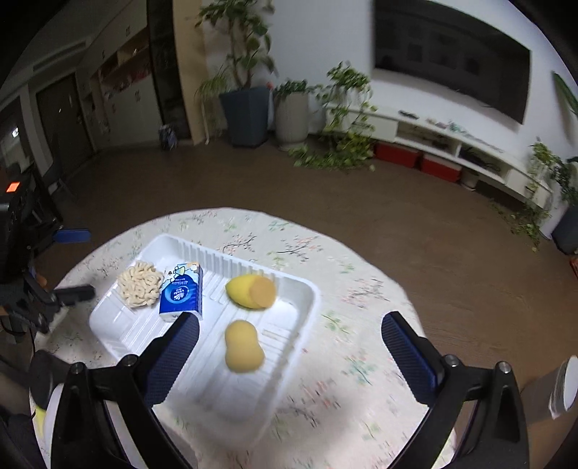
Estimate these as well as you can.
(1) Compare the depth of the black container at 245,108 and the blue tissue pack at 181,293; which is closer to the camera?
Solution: the blue tissue pack
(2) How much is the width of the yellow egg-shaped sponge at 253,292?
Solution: 0.039 m
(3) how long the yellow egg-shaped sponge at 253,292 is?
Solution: 0.057 m
